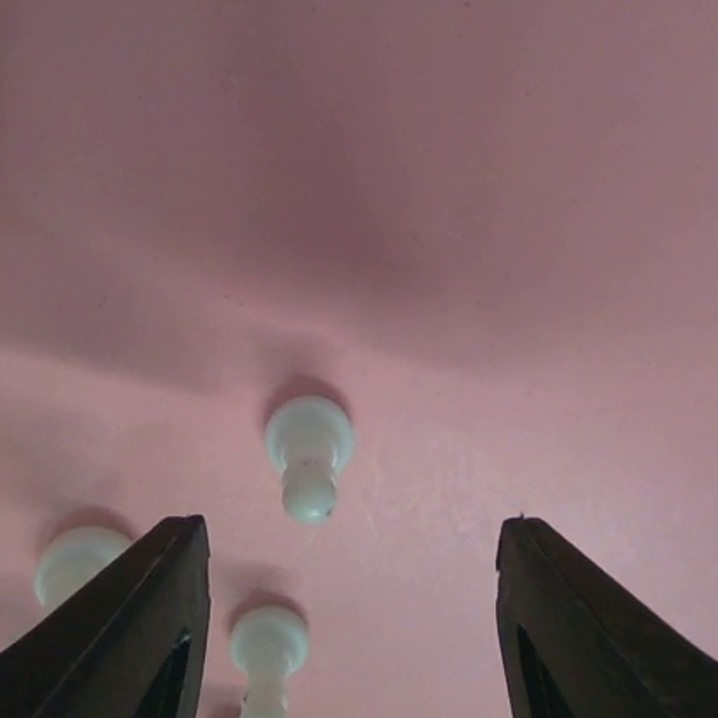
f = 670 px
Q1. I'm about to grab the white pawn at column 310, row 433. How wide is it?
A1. 0.5 in

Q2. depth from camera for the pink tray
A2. 4.2 in

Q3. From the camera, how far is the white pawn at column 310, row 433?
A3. 4.6 in

